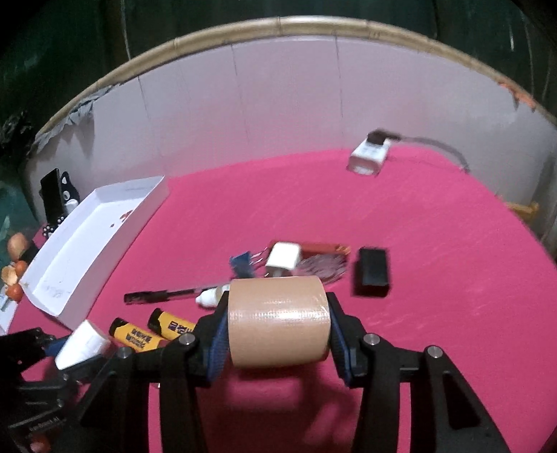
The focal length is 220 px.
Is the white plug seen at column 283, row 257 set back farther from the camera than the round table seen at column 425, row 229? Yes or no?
No.

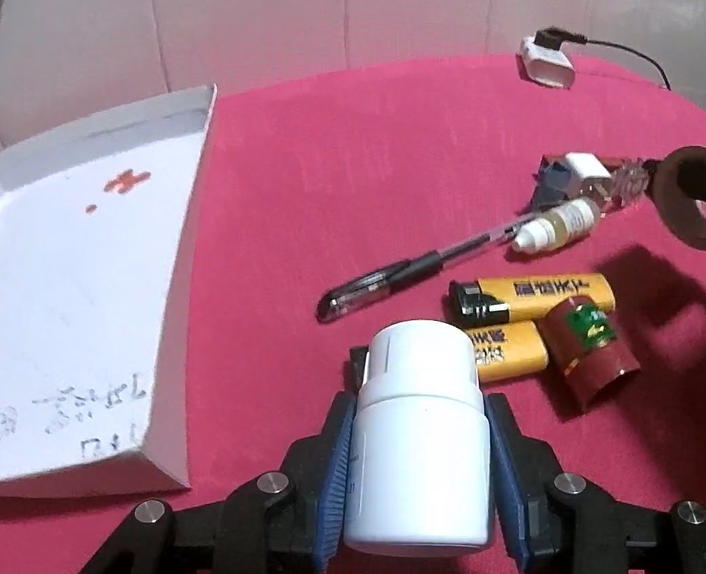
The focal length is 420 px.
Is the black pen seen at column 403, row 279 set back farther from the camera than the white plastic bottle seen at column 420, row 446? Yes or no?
Yes.

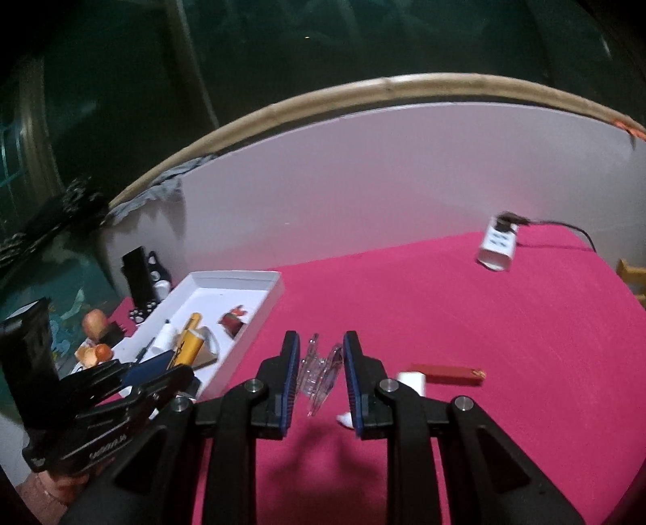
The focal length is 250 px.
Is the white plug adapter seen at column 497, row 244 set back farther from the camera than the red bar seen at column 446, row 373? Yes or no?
Yes.

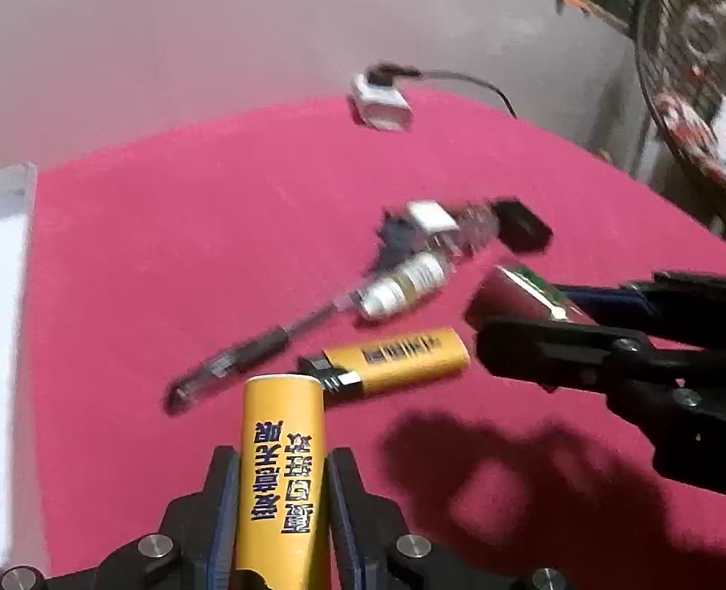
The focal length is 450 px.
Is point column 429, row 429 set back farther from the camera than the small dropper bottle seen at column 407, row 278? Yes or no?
No.

